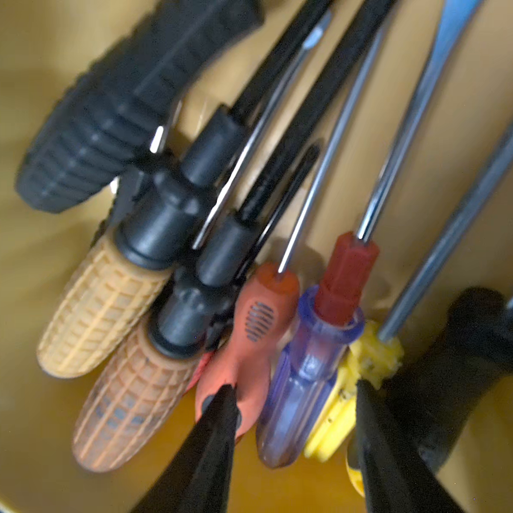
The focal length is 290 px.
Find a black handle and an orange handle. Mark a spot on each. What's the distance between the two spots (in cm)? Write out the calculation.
Black handle: pixel (104, 120), depth ~ 7.2 cm
Orange handle: pixel (136, 394), depth ~ 9.3 cm
Difference across the image ~ 7.4 cm
Depth difference = 9.3 - 7.2 = 2.1 cm
Distance = sqrt(difference across the image**2 + depth difference**2) = sqrt(7.4**2 + 2.1**2) = 7.7 cm
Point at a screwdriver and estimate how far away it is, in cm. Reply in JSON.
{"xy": [116, 284], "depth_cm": 8.6}
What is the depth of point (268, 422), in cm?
11.2
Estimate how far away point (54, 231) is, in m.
0.108
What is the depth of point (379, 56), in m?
0.077
